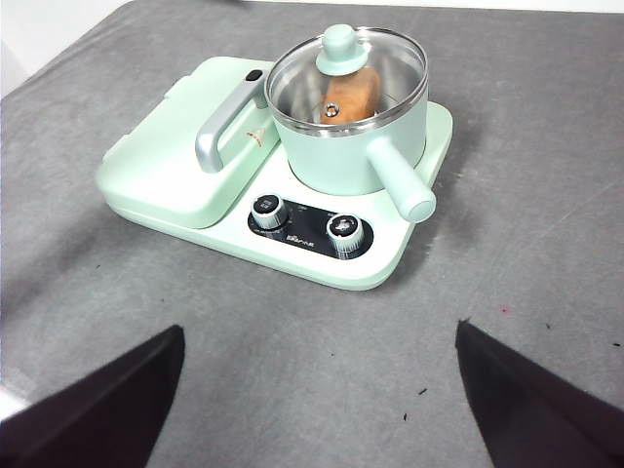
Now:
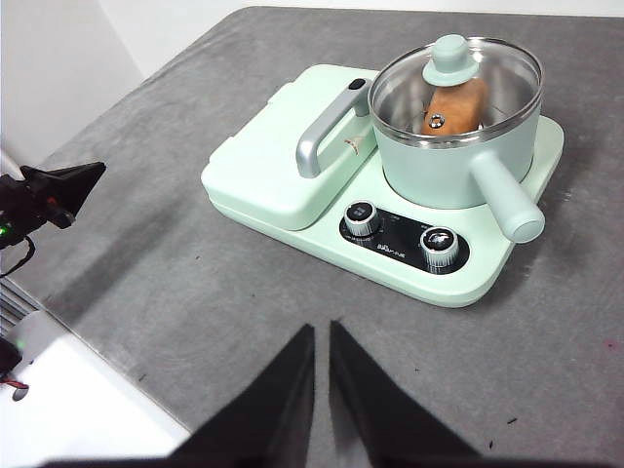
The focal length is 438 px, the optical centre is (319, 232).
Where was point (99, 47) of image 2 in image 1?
out of view
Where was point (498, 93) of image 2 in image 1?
[389, 81]
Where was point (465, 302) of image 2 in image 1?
[374, 284]
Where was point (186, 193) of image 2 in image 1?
[82, 198]
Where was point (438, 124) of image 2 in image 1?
[333, 113]
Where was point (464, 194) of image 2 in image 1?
[364, 180]
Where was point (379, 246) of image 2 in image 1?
[288, 237]
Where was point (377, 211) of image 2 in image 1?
[284, 202]
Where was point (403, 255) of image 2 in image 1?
[312, 244]
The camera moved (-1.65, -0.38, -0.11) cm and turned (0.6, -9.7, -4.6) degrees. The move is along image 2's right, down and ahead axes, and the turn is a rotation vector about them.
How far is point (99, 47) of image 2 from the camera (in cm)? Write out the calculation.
In image 1: out of view, so can't triangulate
Depth by eye ~ 145.5 cm
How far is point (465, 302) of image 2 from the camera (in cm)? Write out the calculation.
In image 1: (374, 284)
Lens distortion: small
With the camera's turn undone = (374, 284) rotated by (-0.6, 9.7, 4.6) degrees = (447, 298)
Disparity in x = 447 - 465 = -18 px
Pixels from centre = 447 - 319 = 128 px
Depth = (focal length * move right - pixels from centre * move ahead) / disparity = (438 * (-1.65) - 128 * (-0.11)) / (-18) = (-722.7 - (-14.08)) / (-18) = -708.62 / (-18) = 39.4 cm
